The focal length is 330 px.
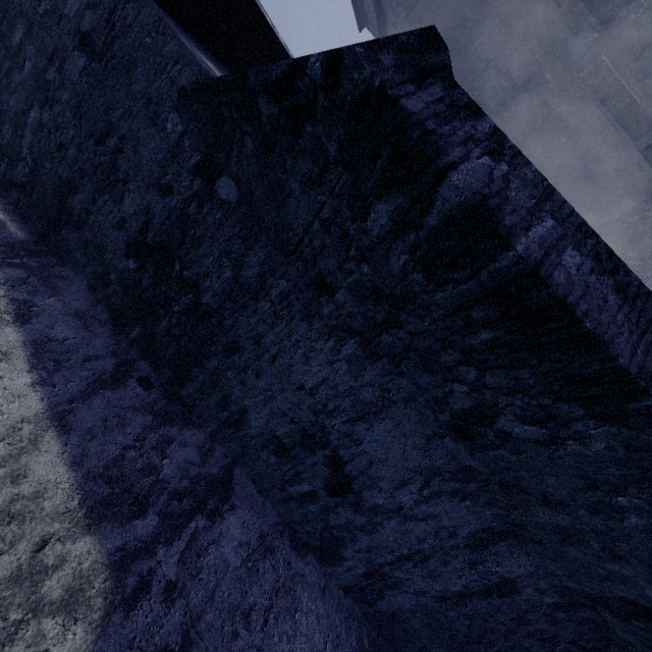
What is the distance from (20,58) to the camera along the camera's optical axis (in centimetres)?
300

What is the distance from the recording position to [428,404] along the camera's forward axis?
256cm

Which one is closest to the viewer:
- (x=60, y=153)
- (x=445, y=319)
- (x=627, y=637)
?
(x=445, y=319)

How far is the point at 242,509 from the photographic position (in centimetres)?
313

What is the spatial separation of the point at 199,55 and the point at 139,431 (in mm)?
3310

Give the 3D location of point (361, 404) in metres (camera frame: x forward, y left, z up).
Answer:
(2.83, -0.31, -0.69)

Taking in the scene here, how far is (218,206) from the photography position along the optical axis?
9.11 ft

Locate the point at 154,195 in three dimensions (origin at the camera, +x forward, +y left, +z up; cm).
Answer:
(293, 154, 118)

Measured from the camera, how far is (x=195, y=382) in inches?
130

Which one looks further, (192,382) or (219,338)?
(192,382)

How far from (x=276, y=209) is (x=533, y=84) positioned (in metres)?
16.2

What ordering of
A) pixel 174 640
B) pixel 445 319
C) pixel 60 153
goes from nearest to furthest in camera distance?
pixel 445 319, pixel 174 640, pixel 60 153

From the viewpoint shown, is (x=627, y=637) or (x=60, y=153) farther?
(x=60, y=153)

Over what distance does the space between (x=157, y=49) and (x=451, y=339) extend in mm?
3191

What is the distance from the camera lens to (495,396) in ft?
6.74

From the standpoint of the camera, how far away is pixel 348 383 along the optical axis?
9.25ft

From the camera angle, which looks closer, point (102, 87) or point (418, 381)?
point (418, 381)

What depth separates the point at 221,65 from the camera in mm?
3625

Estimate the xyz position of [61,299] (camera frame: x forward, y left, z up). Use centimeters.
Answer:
(315, 255, 26)

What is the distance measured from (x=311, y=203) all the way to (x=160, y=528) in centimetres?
268

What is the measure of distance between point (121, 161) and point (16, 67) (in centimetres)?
139

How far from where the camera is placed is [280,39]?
385 centimetres

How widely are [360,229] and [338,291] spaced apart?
0.65m
